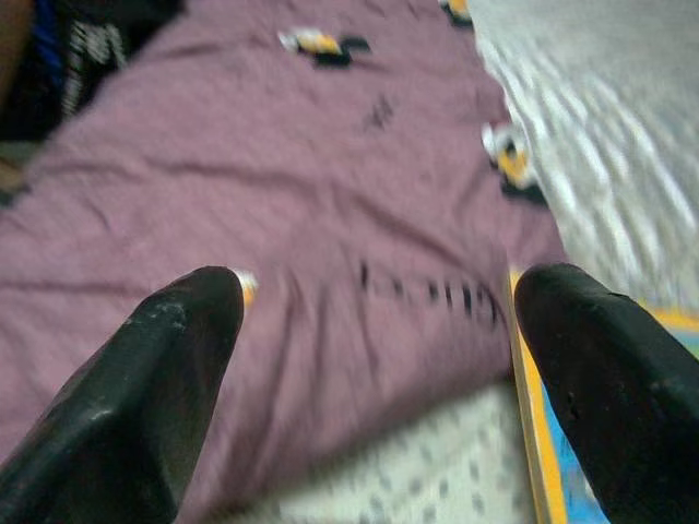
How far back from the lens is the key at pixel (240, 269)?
I don't see any key in this image.
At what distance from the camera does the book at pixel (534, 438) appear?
It's roughly 23.9 centimeters from the lens.
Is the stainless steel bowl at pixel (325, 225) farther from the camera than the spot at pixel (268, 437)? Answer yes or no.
I can't see the stainless steel bowl here.
